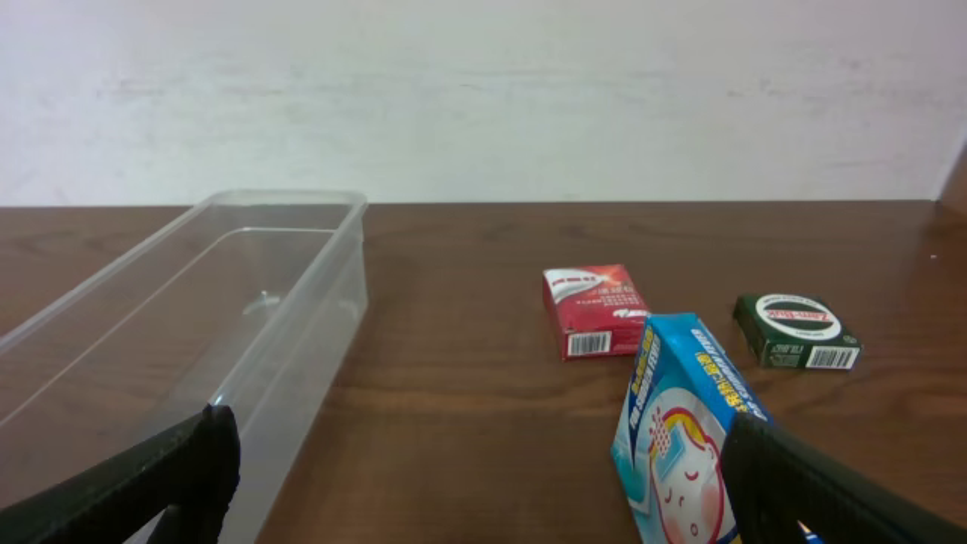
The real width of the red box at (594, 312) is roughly 0.071 metres.
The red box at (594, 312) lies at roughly 0.355 metres from the camera.
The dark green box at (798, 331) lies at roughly 0.343 metres from the camera.
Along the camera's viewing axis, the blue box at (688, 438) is 0.200 metres out.
